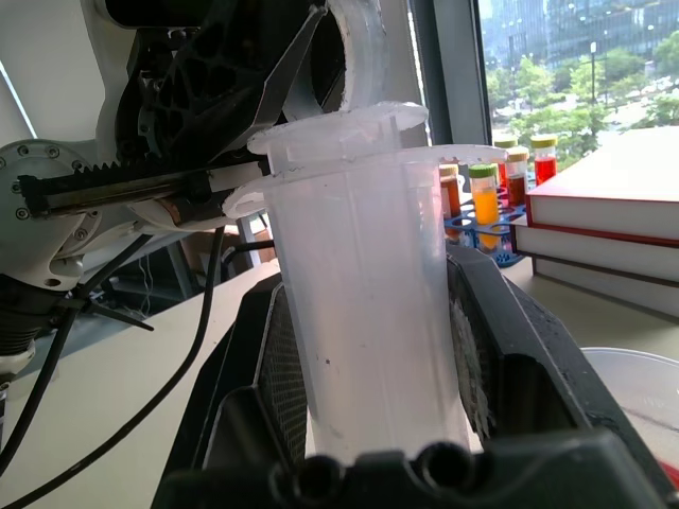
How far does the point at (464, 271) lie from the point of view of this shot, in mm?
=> Approximately 79 millimeters.
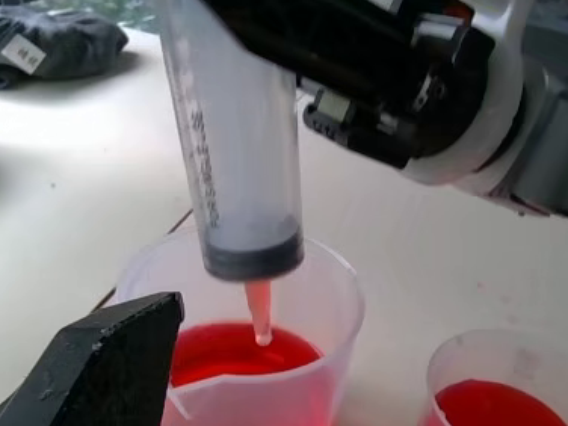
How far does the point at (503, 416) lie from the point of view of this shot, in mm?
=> Approximately 241 millimeters.
